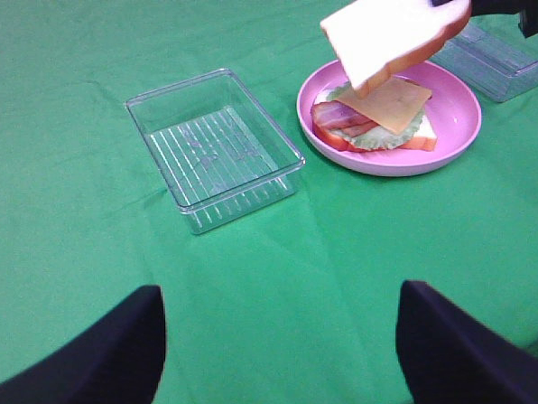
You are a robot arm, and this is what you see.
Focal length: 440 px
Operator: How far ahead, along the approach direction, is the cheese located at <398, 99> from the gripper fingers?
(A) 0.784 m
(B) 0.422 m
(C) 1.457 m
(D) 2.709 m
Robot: (B)
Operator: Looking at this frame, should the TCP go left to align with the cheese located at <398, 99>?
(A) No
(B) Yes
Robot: (A)
